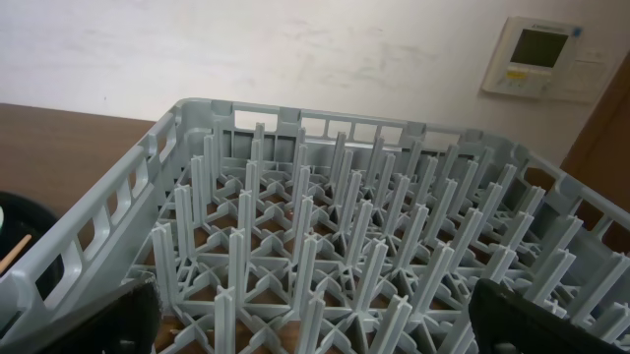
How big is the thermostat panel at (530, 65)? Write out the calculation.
Actual size ≈ 13.2 cm
Edges: (526, 96), (538, 19)
Size in the image = √((538 − 526)² + (96 − 19)²) = 78 px
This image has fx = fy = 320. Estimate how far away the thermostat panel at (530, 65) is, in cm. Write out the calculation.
Depth = focal length × actual size / size in the image = 320 × 13.2 / 78 = 54.2 cm
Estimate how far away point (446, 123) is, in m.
0.623
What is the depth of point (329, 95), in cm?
59.1
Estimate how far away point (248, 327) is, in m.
0.253
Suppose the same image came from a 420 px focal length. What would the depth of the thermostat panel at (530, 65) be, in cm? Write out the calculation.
Depth = focal length × actual size / size in the image = 420 × 13.2 / 78 = 71.1 cm
